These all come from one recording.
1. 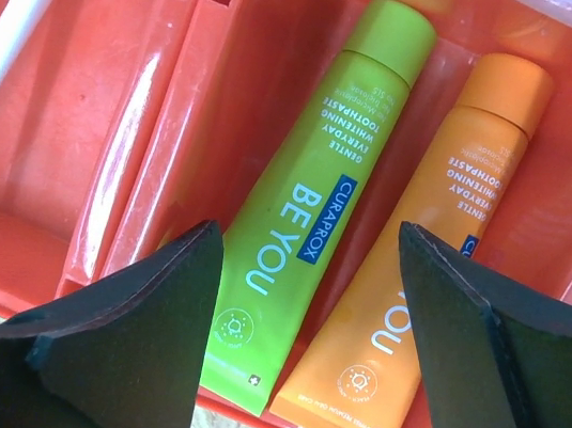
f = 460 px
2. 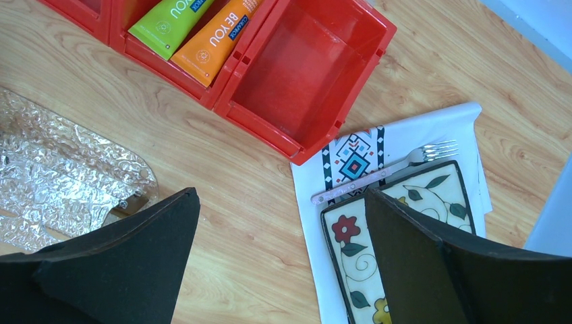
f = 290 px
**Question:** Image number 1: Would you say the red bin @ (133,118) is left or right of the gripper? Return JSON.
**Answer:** {"value": "left"}

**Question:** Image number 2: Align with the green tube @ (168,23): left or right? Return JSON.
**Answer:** {"value": "left"}

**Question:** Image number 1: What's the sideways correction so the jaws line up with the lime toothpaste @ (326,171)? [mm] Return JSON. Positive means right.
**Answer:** {"right_mm": 10}

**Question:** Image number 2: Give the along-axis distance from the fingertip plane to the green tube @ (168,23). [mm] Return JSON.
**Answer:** {"value_mm": 211}

